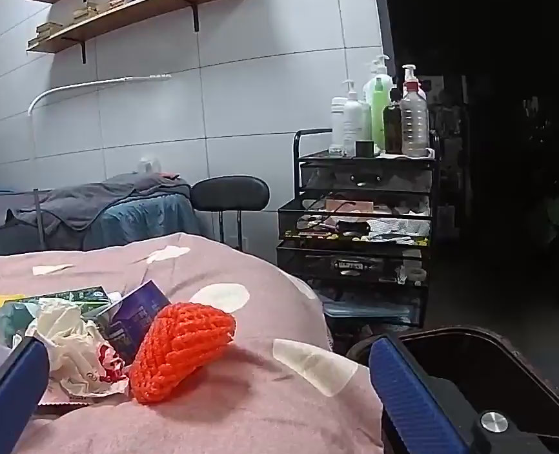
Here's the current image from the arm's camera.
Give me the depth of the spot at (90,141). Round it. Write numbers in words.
One hundred eighty-one centimetres.

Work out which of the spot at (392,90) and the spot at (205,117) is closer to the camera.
The spot at (392,90).

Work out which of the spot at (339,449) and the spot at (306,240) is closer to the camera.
The spot at (339,449).

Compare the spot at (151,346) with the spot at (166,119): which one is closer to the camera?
The spot at (151,346).

